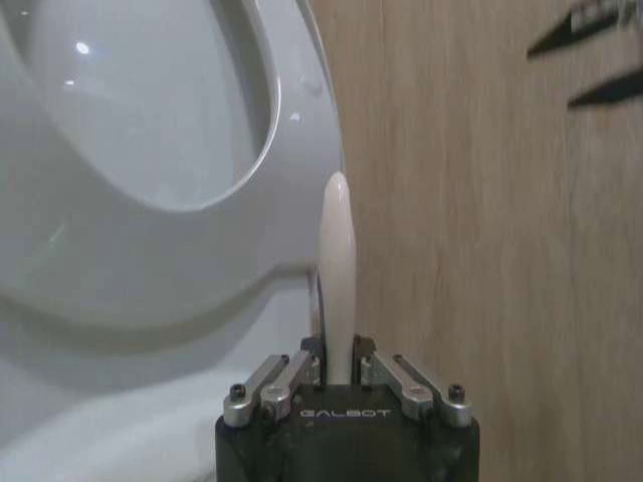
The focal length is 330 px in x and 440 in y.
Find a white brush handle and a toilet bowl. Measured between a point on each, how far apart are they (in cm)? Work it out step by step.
White brush handle: at (336, 230), depth ≈ 17.0 cm
Toilet bowl: at (171, 141), depth ≈ 31.5 cm
Difference in the image plane ≈ 17.0 cm
Depth difference = 31.5 - 17.0 = 14.5 cm
Total distance = √(difference in the image plane² + depth difference²) = √(17.0² + 14.5²) = 22.3 cm
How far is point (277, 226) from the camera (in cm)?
30.2
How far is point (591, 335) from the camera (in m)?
0.441
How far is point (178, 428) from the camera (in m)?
0.221
